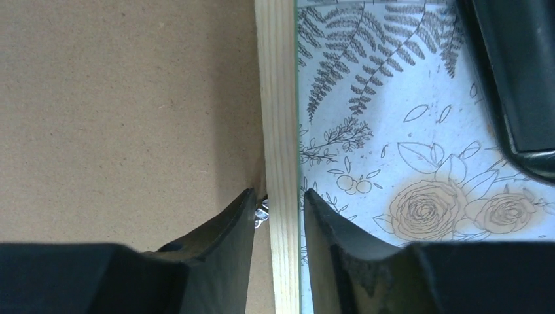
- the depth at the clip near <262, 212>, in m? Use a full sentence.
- The depth of the clip near <262, 212> is 0.154 metres.
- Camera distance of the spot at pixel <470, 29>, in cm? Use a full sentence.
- In this image, the depth of the spot at pixel <470, 29> is roughly 11.2 centimetres.
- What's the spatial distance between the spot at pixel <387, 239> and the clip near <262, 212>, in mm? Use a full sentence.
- The segment joining the spot at pixel <387, 239> and the clip near <262, 212> has a length of 77 millimetres.
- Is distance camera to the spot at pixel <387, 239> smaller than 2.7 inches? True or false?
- false
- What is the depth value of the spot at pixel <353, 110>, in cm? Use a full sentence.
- The spot at pixel <353, 110> sits 13.9 centimetres from the camera.
